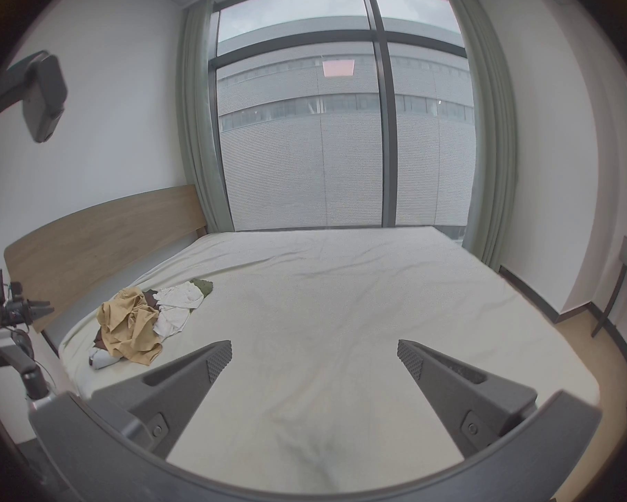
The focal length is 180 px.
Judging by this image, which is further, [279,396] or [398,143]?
[398,143]

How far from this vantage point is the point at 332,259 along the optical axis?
0.879m

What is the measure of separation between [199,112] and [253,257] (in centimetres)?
127.3

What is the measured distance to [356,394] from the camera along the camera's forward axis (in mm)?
296

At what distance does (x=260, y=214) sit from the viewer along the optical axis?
1.531 meters

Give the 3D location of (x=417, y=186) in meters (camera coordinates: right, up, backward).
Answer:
(0.796, 0.496, -1.217)

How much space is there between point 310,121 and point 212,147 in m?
0.815

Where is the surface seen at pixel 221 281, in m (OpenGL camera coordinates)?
(-0.419, -0.137, -0.756)

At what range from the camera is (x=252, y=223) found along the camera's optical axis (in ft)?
5.145

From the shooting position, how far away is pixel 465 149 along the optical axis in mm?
1018

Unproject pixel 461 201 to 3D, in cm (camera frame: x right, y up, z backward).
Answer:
(120.9, 41.0, -117.4)

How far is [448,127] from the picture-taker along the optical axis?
0.988 m

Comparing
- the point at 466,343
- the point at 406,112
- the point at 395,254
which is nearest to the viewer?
the point at 466,343

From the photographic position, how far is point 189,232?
128.9 cm

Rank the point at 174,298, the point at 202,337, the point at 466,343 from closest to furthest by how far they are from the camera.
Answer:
the point at 466,343, the point at 202,337, the point at 174,298

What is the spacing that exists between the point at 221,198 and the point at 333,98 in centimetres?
122.1

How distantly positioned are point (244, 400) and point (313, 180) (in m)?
1.416

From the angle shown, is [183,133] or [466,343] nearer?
[466,343]

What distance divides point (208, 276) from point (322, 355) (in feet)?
2.262

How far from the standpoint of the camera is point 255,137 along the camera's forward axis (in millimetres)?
1299

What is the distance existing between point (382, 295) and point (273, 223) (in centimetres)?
119.3

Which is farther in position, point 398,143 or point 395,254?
point 398,143

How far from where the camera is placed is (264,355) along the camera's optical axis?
1.340 ft
